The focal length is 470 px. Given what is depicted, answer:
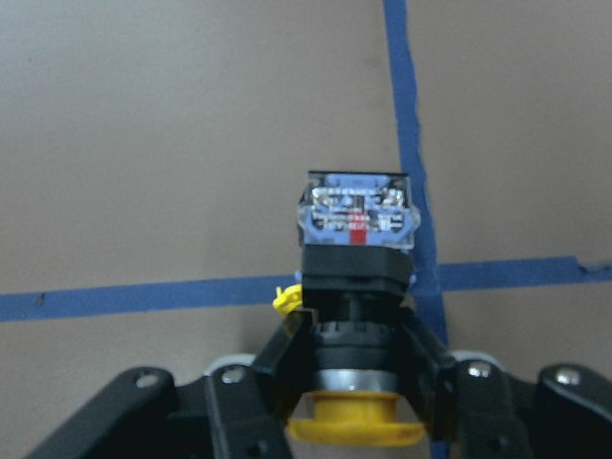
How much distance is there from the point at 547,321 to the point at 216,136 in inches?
5.50

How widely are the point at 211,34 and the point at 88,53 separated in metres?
0.053

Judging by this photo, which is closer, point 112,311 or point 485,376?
point 485,376

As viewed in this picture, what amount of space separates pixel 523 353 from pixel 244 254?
10.3 centimetres

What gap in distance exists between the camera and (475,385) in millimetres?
104

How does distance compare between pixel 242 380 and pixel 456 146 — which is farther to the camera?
pixel 456 146

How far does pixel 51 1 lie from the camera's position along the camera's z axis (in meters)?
0.211

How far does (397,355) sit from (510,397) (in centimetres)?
4.1

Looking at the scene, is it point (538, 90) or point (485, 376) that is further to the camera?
point (538, 90)

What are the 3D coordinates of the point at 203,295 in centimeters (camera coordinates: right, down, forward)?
(-3.7, 2.4, 16.9)

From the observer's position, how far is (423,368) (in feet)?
0.390

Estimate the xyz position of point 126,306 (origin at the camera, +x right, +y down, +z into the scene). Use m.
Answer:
(-0.064, 0.027, 0.170)

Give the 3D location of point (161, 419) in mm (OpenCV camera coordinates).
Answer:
(-30, 39, 98)

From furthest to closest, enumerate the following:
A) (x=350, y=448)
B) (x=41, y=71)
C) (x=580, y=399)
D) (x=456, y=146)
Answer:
(x=41, y=71) > (x=456, y=146) > (x=350, y=448) > (x=580, y=399)

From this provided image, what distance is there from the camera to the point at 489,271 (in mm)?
166

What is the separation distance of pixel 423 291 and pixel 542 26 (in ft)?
0.410

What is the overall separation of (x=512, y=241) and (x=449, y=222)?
0.076 feet

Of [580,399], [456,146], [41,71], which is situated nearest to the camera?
[580,399]

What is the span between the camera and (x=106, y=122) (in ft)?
0.629

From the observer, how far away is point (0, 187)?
186mm

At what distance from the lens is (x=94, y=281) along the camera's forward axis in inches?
6.82

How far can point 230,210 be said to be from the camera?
0.583ft

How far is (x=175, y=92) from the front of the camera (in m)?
0.194
